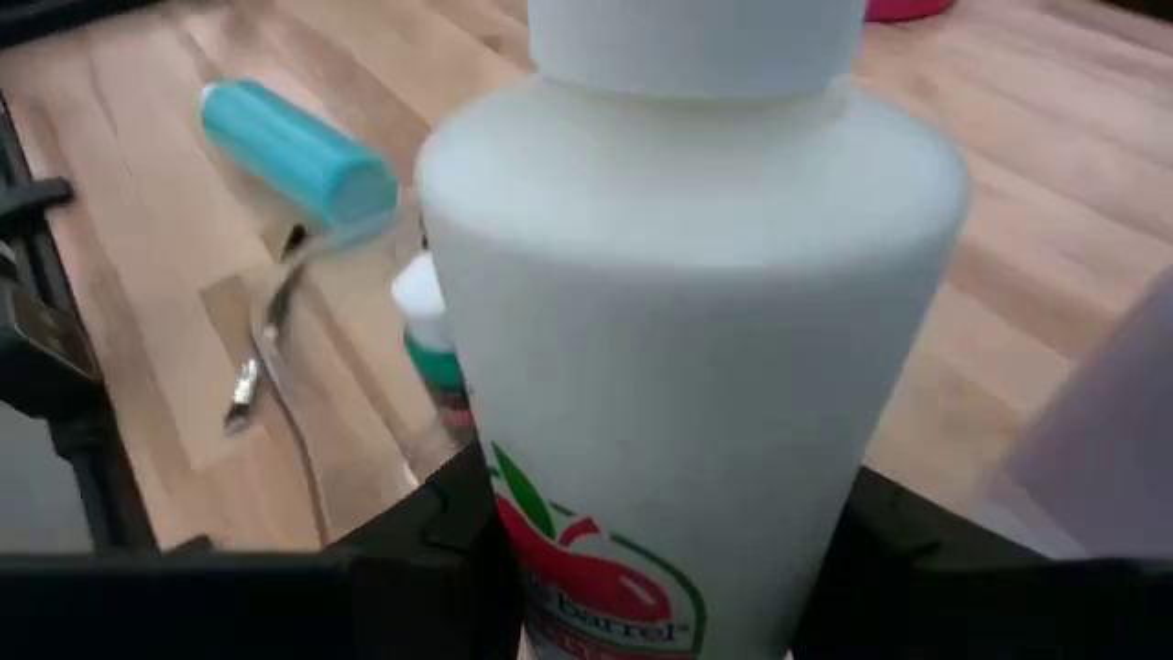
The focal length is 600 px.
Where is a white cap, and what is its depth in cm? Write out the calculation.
Position in the image: (416, 296)
Edges: (409, 264), (431, 350)
Apparent span = √((431 - 409)² + (350 - 264)²) = 89 px
Actual span ≈ 2.7 cm
Depth = focal length × actual span / apparent span = 600 × 2.7 / 89 = 18.2 cm
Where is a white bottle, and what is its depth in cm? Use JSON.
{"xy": [693, 211], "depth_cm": 4.1}
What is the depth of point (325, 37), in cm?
50.3
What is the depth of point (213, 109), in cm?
36.5
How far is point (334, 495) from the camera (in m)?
0.25
